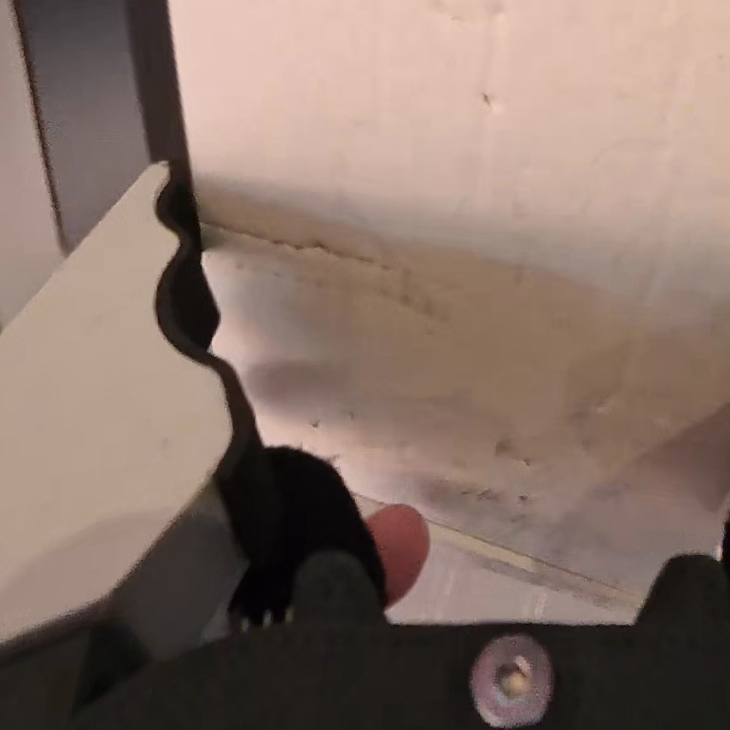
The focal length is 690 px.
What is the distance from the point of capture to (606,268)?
96 mm

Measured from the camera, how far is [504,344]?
0.115 metres

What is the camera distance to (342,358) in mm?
133

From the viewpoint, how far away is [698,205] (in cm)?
8.3

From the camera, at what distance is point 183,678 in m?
0.060
